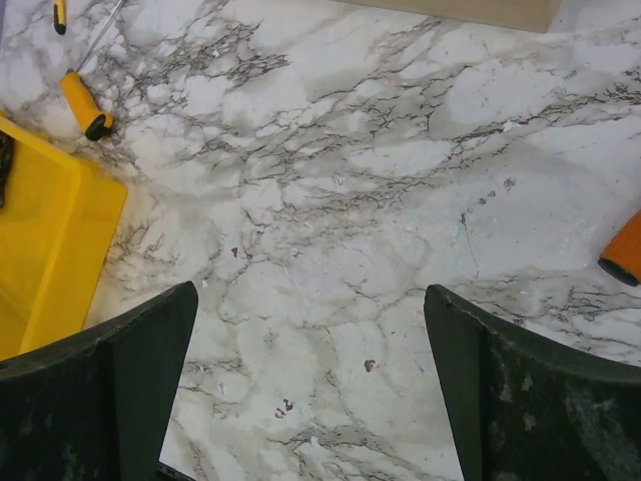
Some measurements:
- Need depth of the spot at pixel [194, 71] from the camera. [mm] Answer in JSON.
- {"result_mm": 391}
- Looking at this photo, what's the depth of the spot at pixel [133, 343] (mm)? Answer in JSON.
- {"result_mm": 102}
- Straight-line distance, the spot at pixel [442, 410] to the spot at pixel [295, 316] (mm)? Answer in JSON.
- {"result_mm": 126}
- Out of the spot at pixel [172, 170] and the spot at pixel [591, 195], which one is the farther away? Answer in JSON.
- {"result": "spot at pixel [172, 170]"}
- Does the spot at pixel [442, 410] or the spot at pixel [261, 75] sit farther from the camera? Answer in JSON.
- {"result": "spot at pixel [261, 75]"}
